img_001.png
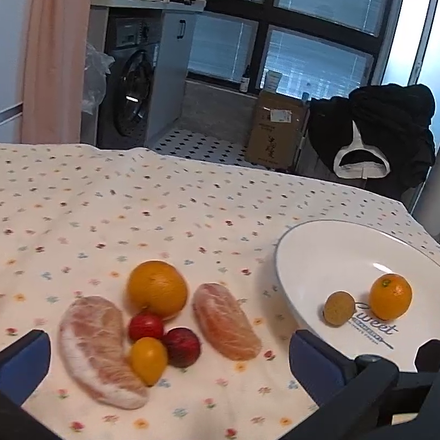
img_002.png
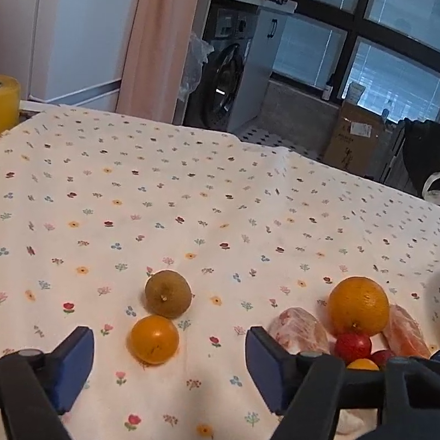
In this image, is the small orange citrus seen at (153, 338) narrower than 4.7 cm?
Yes
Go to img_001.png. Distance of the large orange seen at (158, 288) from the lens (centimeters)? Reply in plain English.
The camera is separated from the large orange seen at (158, 288) by 27.0 cm.
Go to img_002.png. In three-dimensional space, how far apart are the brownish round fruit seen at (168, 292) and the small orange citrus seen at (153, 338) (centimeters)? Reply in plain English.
The actual distance between the brownish round fruit seen at (168, 292) and the small orange citrus seen at (153, 338) is close to 3.4 cm.
